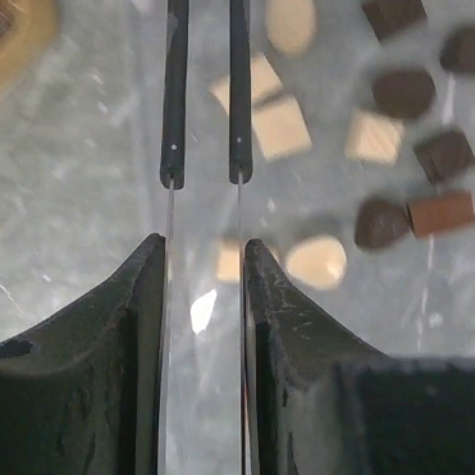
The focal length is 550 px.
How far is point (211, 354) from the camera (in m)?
0.338
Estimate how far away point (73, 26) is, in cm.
29.9
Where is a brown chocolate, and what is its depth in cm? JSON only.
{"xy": [442, 215], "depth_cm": 31.2}
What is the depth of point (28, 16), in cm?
24.3
